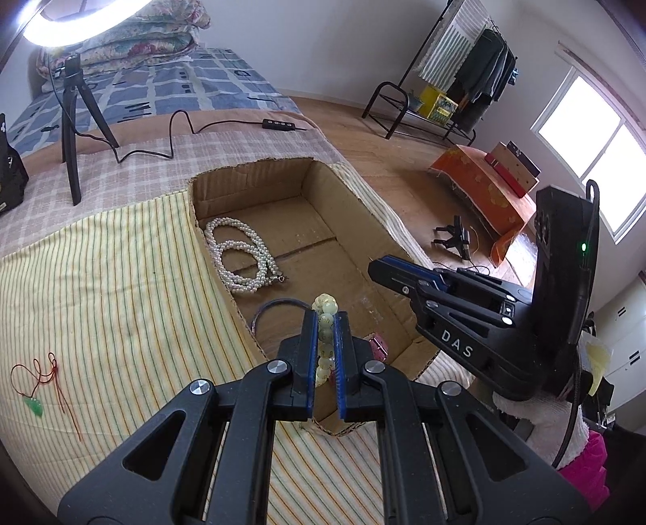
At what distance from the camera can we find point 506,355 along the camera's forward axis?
0.281 ft

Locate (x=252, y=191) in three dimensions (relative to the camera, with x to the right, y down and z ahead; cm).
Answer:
(-8.3, -7.5, 27.8)

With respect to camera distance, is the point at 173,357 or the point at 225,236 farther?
the point at 225,236

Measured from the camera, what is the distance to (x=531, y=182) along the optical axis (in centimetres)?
121.7

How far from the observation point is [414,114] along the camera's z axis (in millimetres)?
1594

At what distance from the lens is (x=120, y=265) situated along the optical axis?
188 millimetres

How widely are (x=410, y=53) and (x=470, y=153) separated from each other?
3.525 feet

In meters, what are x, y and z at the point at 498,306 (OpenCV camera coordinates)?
(0.124, 0.036, 0.142)

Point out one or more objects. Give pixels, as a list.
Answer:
- green pendant (34, 406)
- yellow striped cloth (101, 283)

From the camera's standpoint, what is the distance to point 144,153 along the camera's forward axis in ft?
0.935

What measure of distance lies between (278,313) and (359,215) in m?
0.142

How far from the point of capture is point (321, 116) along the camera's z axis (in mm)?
1438

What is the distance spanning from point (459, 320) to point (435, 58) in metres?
1.956

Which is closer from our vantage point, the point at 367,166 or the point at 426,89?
the point at 367,166

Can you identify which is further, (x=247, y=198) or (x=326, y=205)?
(x=326, y=205)

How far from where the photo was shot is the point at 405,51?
1474 millimetres

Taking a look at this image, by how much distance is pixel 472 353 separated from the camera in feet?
0.319

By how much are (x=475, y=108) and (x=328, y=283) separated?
2.429m
